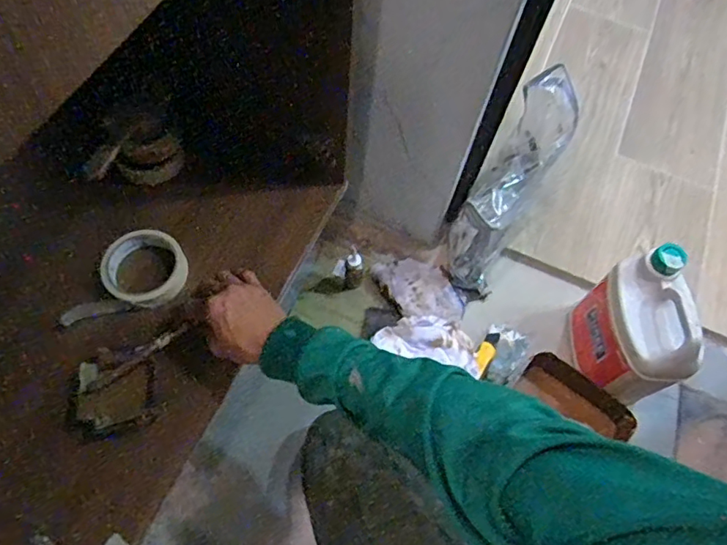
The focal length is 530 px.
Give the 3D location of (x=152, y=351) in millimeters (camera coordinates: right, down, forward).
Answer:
(-238, 89, 597)

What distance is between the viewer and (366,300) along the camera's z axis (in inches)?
36.51

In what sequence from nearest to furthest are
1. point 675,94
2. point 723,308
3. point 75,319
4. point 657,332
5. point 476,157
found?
point 75,319, point 657,332, point 476,157, point 723,308, point 675,94

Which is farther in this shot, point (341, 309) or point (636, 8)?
point (636, 8)

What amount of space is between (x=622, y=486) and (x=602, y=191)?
2.776ft

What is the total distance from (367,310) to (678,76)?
0.980 meters

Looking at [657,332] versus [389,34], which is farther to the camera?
[657,332]

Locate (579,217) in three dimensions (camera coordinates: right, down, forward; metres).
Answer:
(0.416, -0.105, 1.024)

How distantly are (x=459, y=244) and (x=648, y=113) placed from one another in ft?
2.262

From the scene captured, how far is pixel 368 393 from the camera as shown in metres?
0.469

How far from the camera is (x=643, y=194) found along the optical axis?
1054mm

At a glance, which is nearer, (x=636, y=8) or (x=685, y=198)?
(x=685, y=198)

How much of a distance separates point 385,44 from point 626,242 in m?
0.625

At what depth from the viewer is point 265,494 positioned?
2.564 feet

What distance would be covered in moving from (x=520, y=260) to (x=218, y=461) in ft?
2.074

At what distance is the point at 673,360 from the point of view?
0.687 metres

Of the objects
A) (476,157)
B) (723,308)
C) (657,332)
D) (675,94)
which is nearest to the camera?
(657,332)

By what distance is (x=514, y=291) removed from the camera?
3.173ft

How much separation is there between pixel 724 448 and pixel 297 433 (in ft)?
2.190

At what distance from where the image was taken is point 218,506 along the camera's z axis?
2.537 feet

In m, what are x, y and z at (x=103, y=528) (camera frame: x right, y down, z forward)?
(-0.257, 0.253, 0.525)

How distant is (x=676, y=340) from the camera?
691 millimetres

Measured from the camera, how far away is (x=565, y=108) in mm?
850
